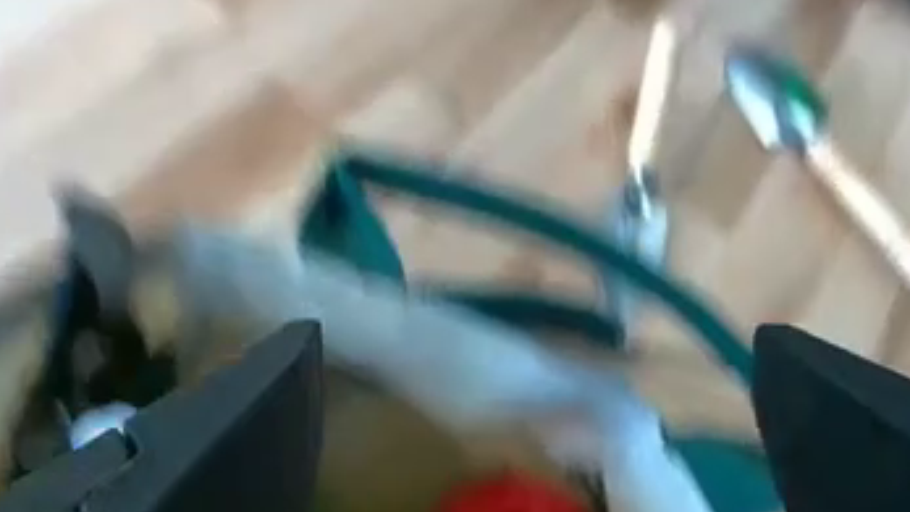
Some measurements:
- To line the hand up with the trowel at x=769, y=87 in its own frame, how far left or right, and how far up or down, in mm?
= right 174, down 46
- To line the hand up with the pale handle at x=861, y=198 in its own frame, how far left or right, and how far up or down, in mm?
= right 209, down 94
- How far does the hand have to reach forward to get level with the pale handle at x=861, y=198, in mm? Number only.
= 341
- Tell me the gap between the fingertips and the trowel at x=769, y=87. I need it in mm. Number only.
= 441
